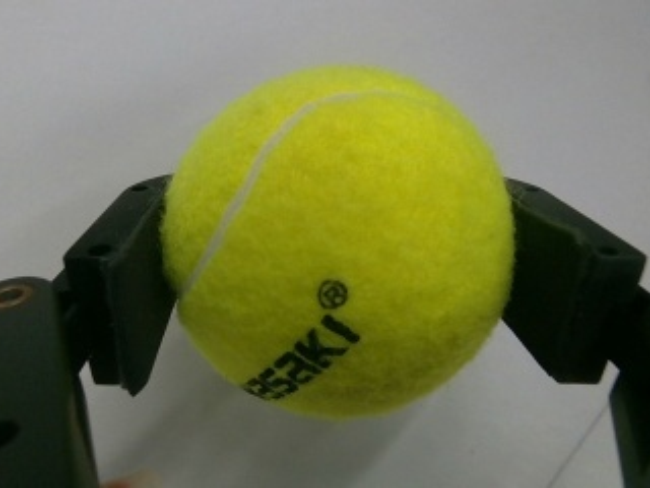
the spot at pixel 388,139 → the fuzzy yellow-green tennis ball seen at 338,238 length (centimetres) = 1.8
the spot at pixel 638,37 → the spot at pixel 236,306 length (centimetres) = 26.0
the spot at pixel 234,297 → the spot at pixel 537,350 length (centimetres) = 6.3
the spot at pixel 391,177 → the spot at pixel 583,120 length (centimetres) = 16.7
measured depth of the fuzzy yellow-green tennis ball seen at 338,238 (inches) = 2.7
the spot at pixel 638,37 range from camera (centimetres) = 23.1
